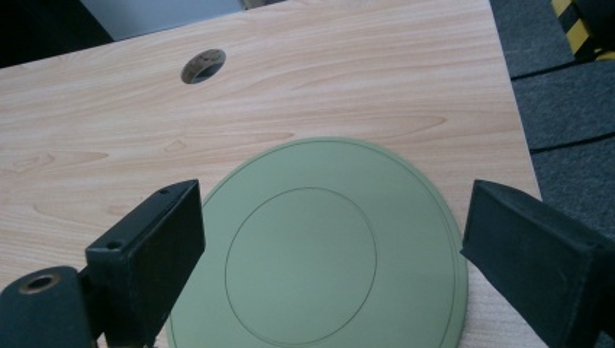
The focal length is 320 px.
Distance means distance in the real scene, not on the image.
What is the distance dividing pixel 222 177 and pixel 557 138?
2.903 feet

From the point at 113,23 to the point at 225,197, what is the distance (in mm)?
1851

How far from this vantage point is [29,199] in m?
0.28

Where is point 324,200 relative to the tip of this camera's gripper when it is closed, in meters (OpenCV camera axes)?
(0.001, 0.009, 0.066)

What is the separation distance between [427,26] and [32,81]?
49.3 cm

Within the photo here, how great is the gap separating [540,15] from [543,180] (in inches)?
24.03

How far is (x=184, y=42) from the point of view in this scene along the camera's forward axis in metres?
0.34

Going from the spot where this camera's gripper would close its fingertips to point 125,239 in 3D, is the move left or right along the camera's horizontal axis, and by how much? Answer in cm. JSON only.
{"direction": "left", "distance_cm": 4.6}

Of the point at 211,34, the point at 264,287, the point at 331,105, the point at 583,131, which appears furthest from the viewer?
the point at 583,131

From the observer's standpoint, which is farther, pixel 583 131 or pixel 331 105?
pixel 583 131

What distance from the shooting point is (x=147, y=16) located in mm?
1546

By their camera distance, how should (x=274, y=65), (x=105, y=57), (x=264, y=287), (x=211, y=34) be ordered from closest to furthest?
(x=264, y=287)
(x=274, y=65)
(x=211, y=34)
(x=105, y=57)

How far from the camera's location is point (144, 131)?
27.8 centimetres

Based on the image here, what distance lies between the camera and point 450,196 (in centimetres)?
16.3

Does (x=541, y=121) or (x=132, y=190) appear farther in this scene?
(x=541, y=121)

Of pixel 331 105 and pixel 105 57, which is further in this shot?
pixel 105 57

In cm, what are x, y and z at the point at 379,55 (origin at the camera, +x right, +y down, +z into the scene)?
(5.4, -8.8, 23.6)

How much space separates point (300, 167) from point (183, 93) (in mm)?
162

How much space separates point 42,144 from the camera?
32.2 cm

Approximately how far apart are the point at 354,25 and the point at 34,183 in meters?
0.32

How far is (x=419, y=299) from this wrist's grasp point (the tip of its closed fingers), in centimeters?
6.8

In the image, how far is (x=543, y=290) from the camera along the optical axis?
69 mm

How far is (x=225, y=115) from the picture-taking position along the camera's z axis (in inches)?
10.00

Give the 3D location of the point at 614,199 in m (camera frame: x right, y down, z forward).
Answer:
(0.657, 0.055, 0.671)

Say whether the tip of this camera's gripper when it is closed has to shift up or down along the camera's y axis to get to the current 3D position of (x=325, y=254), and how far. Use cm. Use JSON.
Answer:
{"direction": "down", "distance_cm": 3.5}

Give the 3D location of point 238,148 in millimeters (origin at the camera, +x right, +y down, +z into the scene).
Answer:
(-50, -18, 229)

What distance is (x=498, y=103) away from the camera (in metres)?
0.18
